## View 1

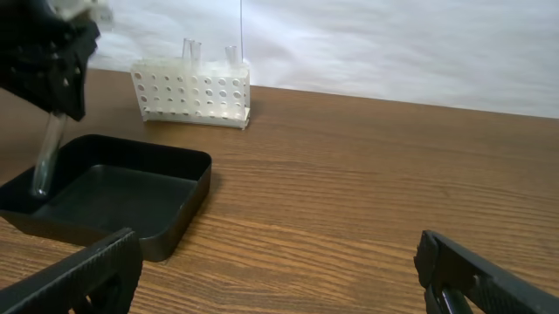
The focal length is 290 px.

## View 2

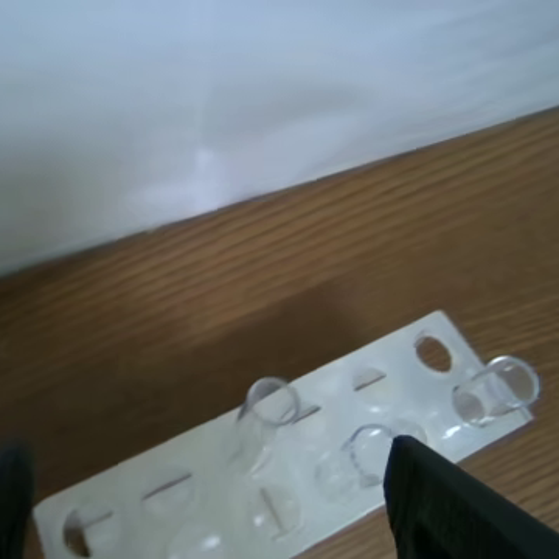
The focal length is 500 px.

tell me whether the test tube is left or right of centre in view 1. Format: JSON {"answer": "left"}
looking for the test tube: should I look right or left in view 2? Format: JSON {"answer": "right"}
